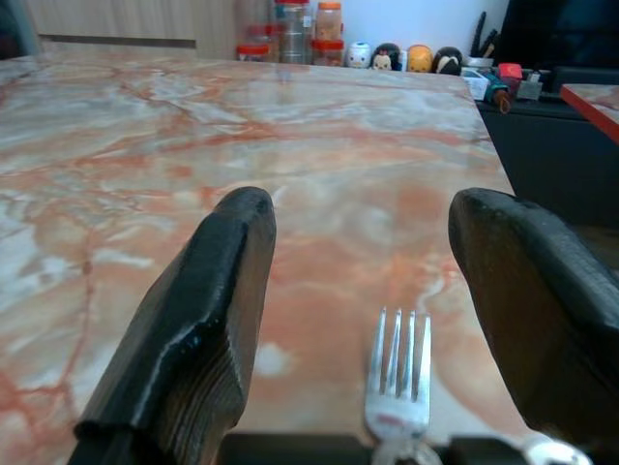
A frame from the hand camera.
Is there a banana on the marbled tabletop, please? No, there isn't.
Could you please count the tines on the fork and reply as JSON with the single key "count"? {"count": 4}
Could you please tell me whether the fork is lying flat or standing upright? The fork is lying flat on the table.
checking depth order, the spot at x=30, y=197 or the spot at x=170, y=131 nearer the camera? the spot at x=30, y=197
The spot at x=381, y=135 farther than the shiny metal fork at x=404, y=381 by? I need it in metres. 0.254 meters
